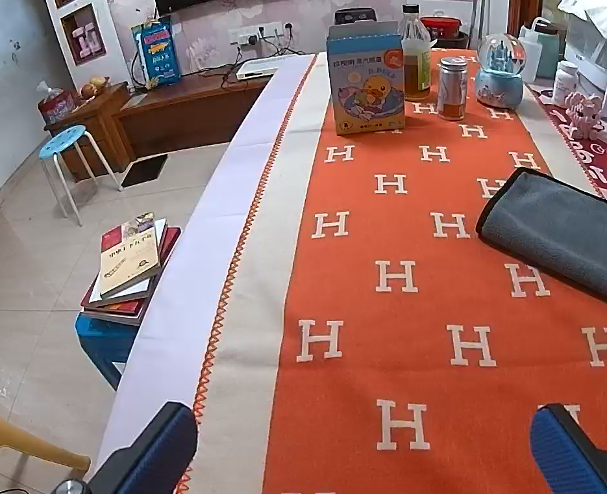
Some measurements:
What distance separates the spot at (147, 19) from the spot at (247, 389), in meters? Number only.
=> 2.60
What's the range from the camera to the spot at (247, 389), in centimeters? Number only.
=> 36
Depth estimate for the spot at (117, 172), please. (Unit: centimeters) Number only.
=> 237
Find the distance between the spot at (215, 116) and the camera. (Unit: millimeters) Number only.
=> 2198
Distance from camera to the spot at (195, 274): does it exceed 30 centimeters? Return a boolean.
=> true
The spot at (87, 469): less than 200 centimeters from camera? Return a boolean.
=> true
